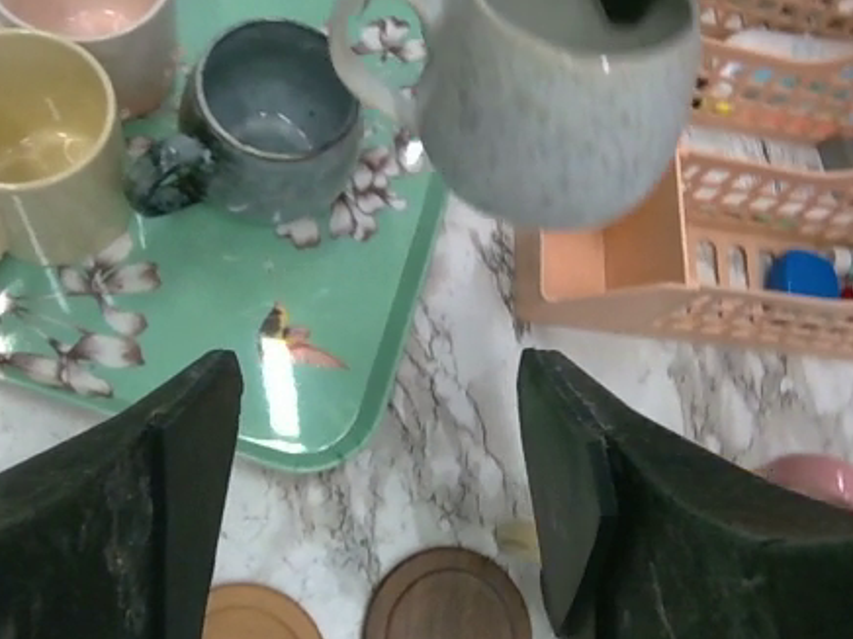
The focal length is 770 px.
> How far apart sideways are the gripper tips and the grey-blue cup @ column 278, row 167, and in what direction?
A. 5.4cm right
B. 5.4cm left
B
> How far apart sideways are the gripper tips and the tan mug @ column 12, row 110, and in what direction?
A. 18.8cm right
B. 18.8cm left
B
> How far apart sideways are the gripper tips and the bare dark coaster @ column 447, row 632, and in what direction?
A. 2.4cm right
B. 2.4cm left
A
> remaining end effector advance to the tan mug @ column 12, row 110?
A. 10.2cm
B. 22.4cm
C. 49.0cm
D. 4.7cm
B
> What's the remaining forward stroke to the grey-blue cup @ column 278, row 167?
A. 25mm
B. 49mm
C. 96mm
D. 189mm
D
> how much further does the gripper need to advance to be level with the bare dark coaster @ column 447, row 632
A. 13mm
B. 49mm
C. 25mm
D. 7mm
C
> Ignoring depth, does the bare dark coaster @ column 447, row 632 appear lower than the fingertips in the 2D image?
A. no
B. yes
B
